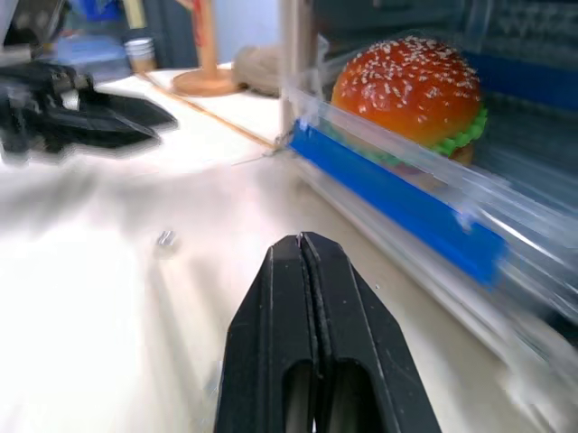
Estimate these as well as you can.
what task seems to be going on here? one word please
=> manipulation
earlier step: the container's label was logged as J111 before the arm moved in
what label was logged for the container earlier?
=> it was J111
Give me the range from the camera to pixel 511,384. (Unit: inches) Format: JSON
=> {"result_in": 6.3}
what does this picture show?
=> a closed black gripper over a pale tabletop, with a sesame-bun burger in a clear-sided container off to the right.
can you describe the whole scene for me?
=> a black gripper points out over a white table, with a burger with a seeded bun and green lettuce sitting in a clear container with a blue strip on the right. a blurry black object, maybe another gripper, is on the left. a round wooden base with an upright post and some blurry clutter are in the background.
